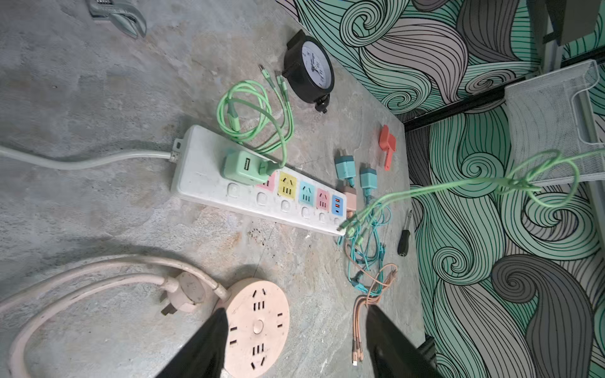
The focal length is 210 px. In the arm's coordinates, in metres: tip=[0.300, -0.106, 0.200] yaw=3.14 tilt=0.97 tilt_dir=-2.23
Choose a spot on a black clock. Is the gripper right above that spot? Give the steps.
Black clock: at (307, 72)
Where the gripper would land: (185, 282)
Offset right in the picture ~ 0.158 m
Offset up in the picture ~ 0.317 m
Picture right, in the arm's axes = (cos(yaw), sin(yaw)) = (cos(3.14), sin(3.14)) = (-1.000, 0.002)
Picture up, in the arm's axes = (-sin(yaw), cos(yaw)) = (-0.002, -1.000)
Move = offset right * picture right + offset up * picture up = 0.158 * (-1.000, 0.002) + 0.317 * (-0.002, -1.000) = (-0.159, -0.317) m
New position = tip + move = (0.300, -0.106) + (-0.159, -0.317) = (0.141, -0.423) m
Length of the move = sqrt((-0.159)**2 + (-0.317)**2) = 0.355 m
Lined up (within 0.02 m)? 0.355 >= 0.02, so no
